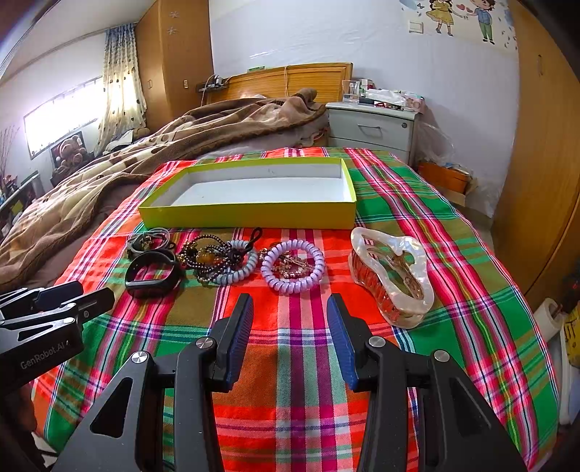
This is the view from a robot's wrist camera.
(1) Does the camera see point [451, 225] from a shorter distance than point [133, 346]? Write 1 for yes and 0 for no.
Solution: 0
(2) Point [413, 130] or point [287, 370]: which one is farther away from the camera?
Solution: point [413, 130]
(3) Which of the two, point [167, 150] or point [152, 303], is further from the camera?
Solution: point [167, 150]
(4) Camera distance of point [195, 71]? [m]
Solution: 1.532 metres
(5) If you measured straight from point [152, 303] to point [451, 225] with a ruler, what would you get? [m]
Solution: 0.349 metres
